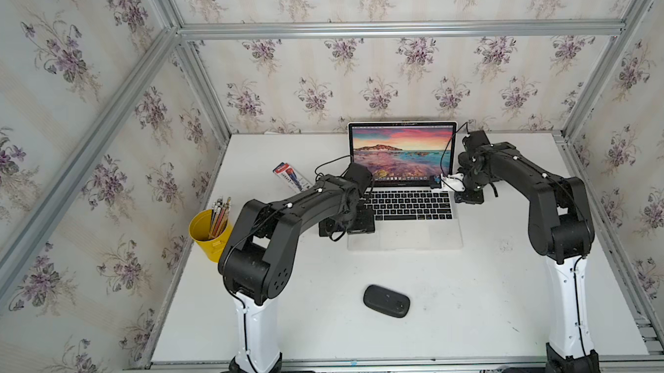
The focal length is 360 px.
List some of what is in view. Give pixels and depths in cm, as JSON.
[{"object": "pencils in cup", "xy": [220, 213], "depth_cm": 84.0}]
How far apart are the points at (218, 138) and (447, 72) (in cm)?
79.1
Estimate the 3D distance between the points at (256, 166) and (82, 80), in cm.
51.1
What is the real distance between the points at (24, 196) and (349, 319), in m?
0.64
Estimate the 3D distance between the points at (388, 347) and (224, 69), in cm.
90.5
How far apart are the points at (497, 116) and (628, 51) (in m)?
0.41
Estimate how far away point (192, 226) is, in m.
0.89
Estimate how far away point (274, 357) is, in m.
0.64
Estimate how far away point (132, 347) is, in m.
0.80
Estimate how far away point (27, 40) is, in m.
0.58
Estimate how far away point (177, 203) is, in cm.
99.1
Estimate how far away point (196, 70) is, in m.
1.03
